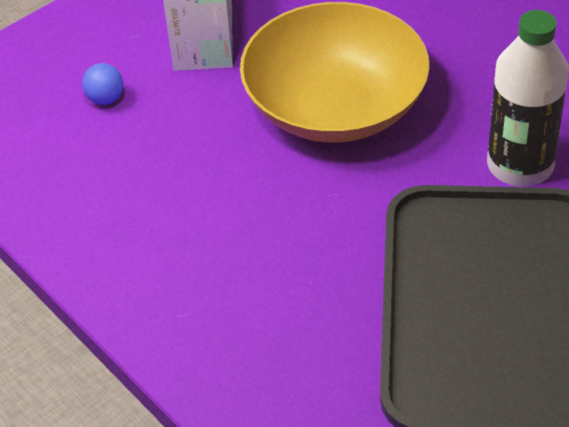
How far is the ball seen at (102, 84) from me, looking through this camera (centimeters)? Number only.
130.1
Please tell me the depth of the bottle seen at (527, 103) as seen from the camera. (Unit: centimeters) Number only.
115.8
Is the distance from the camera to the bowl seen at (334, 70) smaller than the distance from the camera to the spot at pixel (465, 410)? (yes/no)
no
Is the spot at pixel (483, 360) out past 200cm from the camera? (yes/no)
no
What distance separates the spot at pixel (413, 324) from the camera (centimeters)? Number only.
113.7
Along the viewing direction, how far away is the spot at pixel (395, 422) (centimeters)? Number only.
107.0
